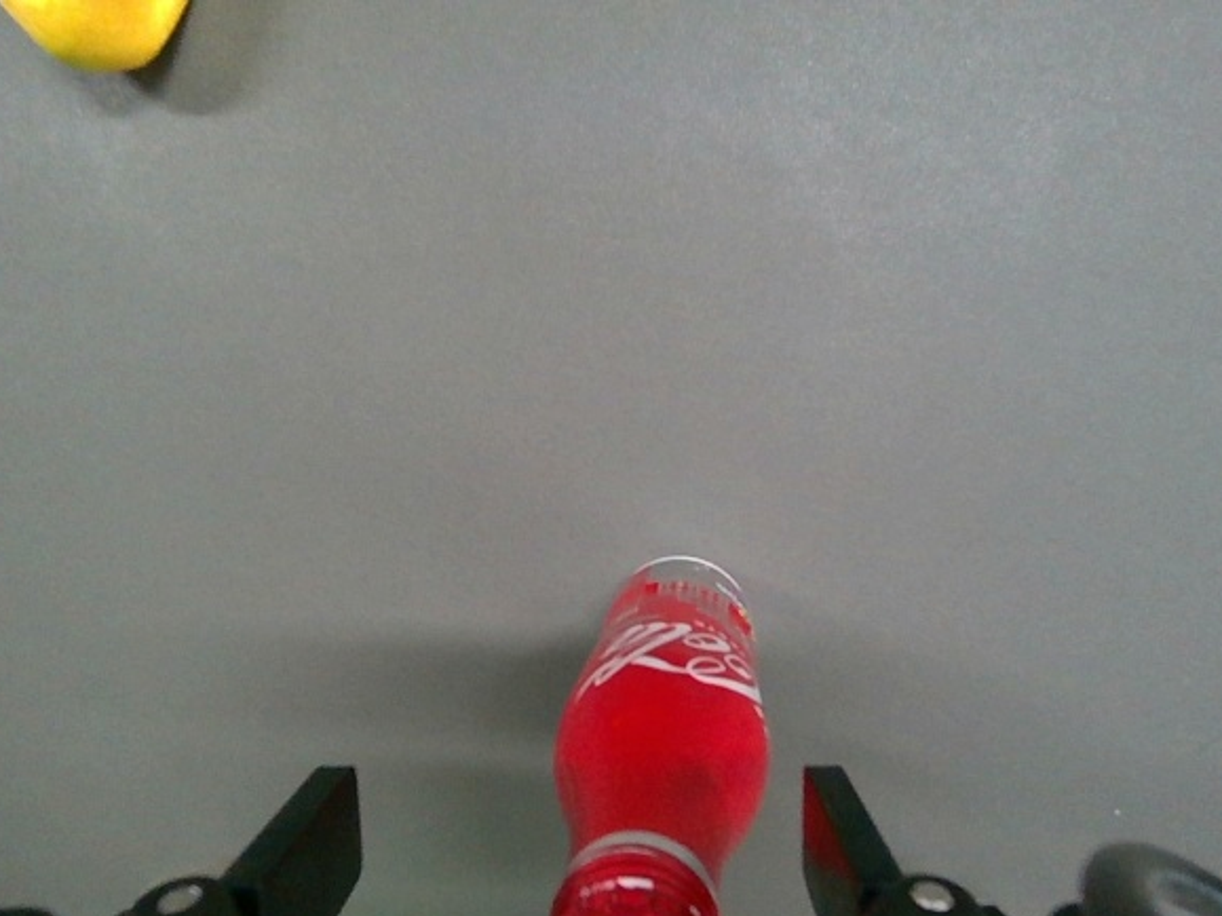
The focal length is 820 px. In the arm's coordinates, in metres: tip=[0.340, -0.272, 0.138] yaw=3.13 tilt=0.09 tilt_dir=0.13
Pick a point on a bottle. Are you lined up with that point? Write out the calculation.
Bottle: at (663, 718)
Going straight down, the gripper lands at: (570, 787)
Gap right in the image ≈ 0.017 m
Gap up in the image ≈ 0.010 m
Image right, in the arm's axes = (cos(yaw), sin(yaw)) = (cos(3.13), sin(3.13)) = (-1.000, 0.012)
Image up, in the arm's axes = (-sin(yaw), cos(yaw)) = (-0.012, -1.000)
Move = gap right × image right + gap up × image up = 0.017 × (-1.000, 0.012) + 0.010 × (-0.012, -1.000) = (-0.017, -0.010) m
Target = tip + move = (0.340, -0.272) + (-0.017, -0.010) = (0.323, -0.282) m
Length of the move = √((-0.017)² + (-0.010)²) = 0.01972 m
Lined up (within 0.02 m)? 0.01972 < 0.02, so yes
